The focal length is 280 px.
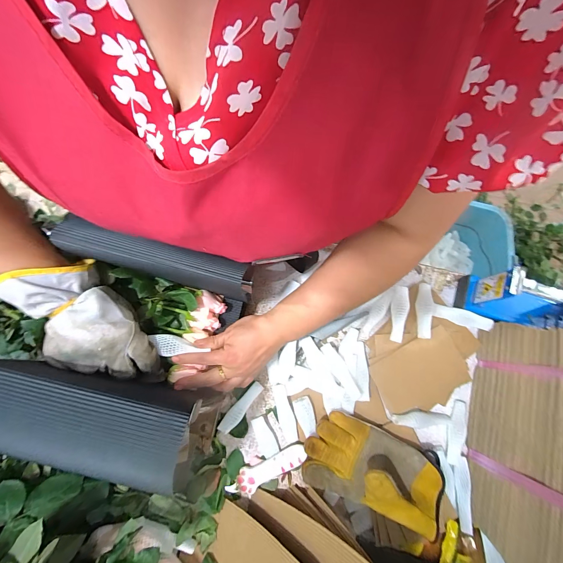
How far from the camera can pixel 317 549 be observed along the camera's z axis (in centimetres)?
33.8

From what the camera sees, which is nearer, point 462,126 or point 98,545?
point 462,126

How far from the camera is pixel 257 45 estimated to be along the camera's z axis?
130 mm

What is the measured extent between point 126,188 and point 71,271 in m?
0.184

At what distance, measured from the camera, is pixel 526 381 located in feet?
1.231

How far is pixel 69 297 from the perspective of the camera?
1.055 ft

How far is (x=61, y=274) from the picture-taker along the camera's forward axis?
309mm

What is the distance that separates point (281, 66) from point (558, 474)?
0.466 metres

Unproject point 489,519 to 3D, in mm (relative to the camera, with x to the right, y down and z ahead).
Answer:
(272, 310, 366)

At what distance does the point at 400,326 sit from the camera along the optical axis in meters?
0.460

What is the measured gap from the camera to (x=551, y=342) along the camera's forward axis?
356mm

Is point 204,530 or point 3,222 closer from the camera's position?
point 3,222

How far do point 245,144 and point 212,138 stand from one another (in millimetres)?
18

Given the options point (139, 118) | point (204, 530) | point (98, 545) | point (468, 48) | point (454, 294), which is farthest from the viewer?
point (454, 294)

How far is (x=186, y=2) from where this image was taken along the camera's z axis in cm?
13.9

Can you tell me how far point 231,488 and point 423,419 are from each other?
1.010 feet

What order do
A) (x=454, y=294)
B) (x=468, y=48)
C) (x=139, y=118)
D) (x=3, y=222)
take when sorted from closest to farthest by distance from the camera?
(x=468, y=48) < (x=139, y=118) < (x=3, y=222) < (x=454, y=294)

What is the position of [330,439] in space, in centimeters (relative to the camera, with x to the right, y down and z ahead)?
(7.0, 22.8, 40.6)

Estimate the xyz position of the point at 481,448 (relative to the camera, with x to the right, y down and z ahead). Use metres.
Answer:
(0.294, 0.245, 0.412)

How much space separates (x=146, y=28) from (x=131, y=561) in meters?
0.472

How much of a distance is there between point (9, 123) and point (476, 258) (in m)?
1.441

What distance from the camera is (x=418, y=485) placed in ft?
1.319

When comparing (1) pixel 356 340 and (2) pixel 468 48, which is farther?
(1) pixel 356 340
